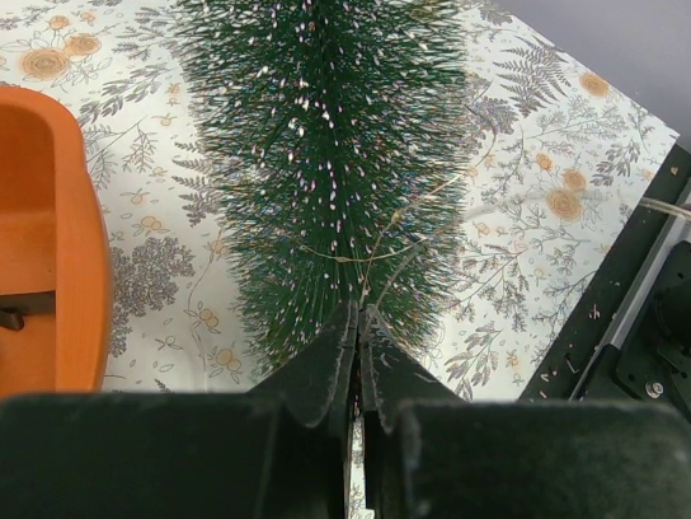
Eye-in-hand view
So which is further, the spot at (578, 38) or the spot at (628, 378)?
the spot at (578, 38)
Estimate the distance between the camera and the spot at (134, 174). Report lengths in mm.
432 millimeters
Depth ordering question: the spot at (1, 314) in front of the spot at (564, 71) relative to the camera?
yes
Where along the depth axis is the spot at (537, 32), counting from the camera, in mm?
647 millimeters
